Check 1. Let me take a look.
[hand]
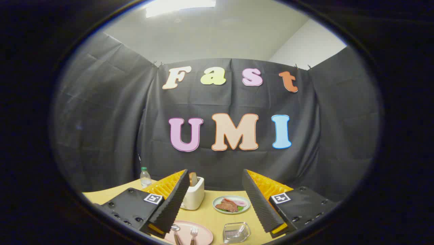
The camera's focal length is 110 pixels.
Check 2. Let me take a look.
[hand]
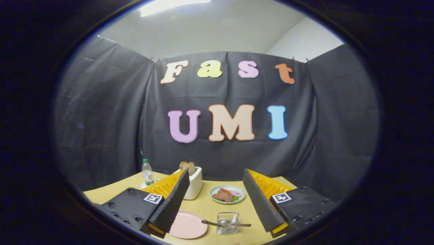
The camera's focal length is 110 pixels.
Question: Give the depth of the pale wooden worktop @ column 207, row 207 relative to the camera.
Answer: about 15.5 inches

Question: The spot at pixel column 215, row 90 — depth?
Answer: about 34.8 inches

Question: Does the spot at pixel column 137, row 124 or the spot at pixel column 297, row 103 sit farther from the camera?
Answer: the spot at pixel column 137, row 124

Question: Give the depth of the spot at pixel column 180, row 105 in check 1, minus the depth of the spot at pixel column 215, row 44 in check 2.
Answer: -16.6 inches

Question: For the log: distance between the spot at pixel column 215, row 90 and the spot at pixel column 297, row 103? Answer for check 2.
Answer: about 28.0 inches

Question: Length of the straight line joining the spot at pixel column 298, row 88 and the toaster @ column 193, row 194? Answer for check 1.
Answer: about 47.9 inches

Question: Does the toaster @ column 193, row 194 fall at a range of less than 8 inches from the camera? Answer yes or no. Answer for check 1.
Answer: no

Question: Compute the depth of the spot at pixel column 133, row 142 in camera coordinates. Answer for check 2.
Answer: about 34.2 inches

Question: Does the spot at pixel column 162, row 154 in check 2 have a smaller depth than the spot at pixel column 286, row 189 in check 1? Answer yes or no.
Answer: no

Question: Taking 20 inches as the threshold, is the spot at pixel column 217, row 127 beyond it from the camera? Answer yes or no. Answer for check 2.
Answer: yes

